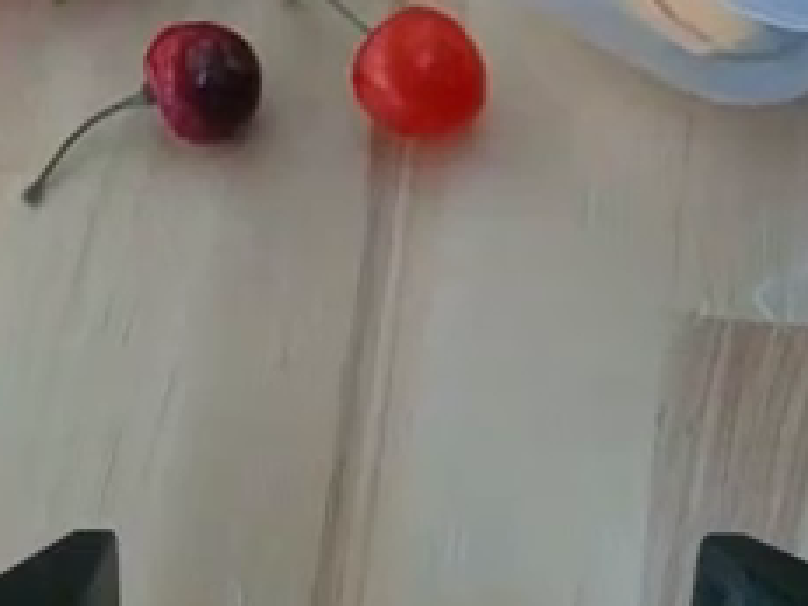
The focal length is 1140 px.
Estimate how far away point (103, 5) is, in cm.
24.7
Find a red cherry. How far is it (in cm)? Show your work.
Position in the image: (417, 68)
Opposite edges: (351, 71), (441, 11)
Size in pixels = sqrt((441 - 351)^2 + (71 - 11)^2) = 108 px
True size: about 2.0 cm
Distance from the camera = focal length * true size / size in pixels = 1140 * 2.0 / 108 = 21.1 cm
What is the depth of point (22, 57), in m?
0.246
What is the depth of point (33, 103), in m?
0.242
